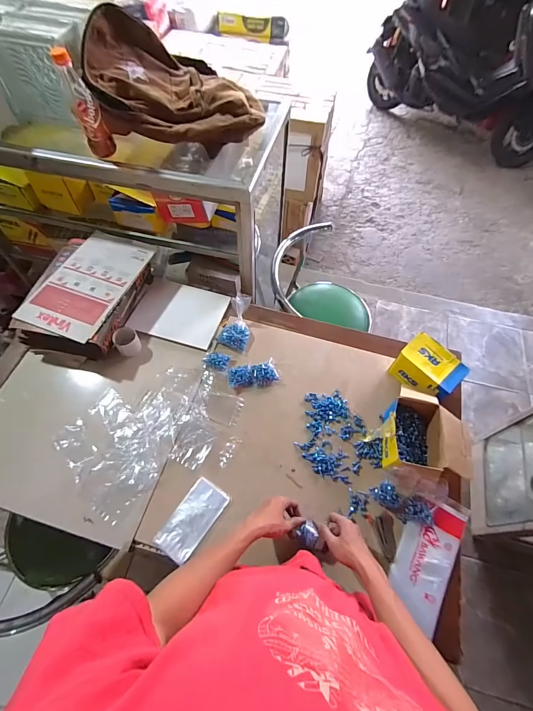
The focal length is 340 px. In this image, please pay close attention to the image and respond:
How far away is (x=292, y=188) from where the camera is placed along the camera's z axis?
1876 millimetres

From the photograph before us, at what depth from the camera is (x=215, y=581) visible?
0.50 meters

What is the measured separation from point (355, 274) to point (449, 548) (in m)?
1.95

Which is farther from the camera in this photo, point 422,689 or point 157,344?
point 157,344

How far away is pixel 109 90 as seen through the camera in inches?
29.88

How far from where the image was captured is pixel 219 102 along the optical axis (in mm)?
832

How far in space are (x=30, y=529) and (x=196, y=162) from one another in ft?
3.76

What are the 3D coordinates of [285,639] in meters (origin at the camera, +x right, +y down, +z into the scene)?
(0.017, 0.243, 0.295)

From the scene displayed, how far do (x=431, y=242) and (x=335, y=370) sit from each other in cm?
212.5

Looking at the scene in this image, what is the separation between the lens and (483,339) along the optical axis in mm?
1856

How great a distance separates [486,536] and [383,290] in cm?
135.4

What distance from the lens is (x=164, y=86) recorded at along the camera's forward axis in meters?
0.82

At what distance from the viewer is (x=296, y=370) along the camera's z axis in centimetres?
90.0

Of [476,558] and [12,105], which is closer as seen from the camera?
[12,105]

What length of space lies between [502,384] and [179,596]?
75.72 inches

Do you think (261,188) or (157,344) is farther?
(261,188)

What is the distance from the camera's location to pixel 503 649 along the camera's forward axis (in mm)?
1278

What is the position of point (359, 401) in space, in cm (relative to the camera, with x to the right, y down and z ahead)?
(23.8, 11.8, 87.7)

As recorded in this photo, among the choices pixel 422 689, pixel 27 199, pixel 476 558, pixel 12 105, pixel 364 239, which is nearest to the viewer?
pixel 422 689

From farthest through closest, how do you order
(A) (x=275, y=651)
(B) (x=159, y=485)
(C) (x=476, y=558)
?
(C) (x=476, y=558)
(B) (x=159, y=485)
(A) (x=275, y=651)

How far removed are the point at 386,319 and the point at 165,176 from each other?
1.44 metres

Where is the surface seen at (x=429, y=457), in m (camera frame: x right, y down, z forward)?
(0.379, 0.238, 0.797)

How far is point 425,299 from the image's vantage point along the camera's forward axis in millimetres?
2032
